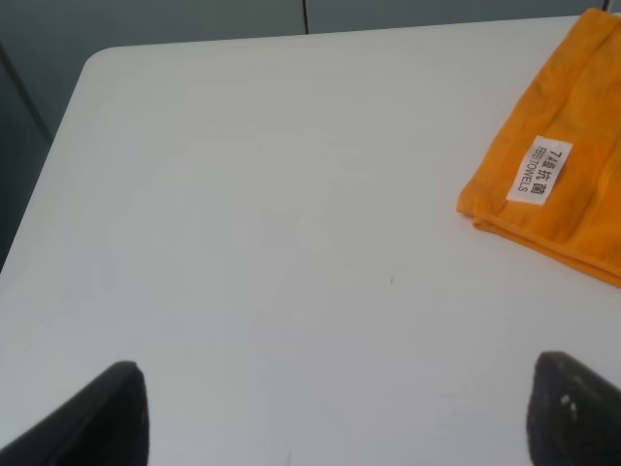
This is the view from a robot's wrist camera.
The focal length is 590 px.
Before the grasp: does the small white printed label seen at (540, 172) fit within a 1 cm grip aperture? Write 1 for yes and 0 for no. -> 0
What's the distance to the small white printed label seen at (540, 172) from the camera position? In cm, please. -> 51
